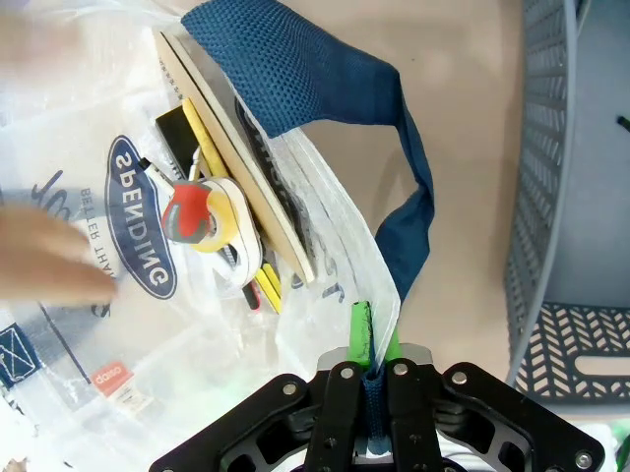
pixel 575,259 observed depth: 24.4 centimeters
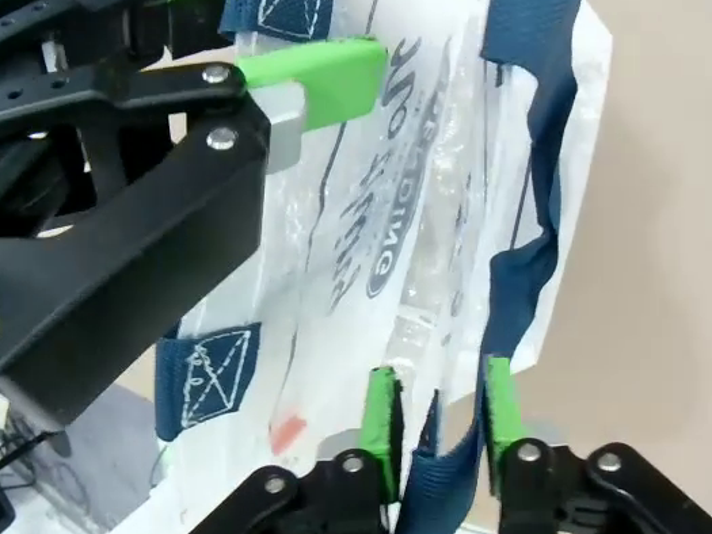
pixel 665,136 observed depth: 27.3 centimeters
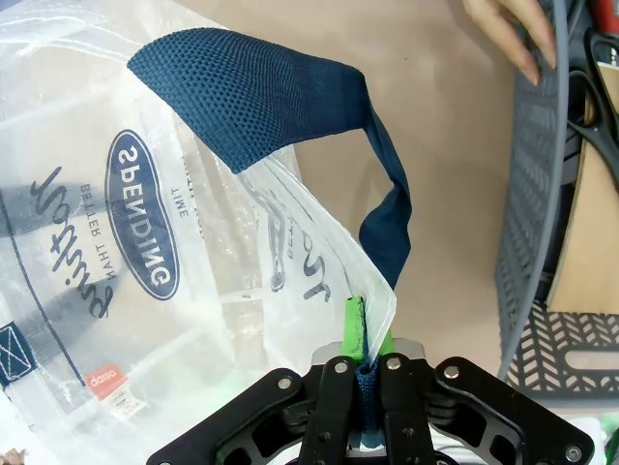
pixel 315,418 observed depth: 8.1 centimeters
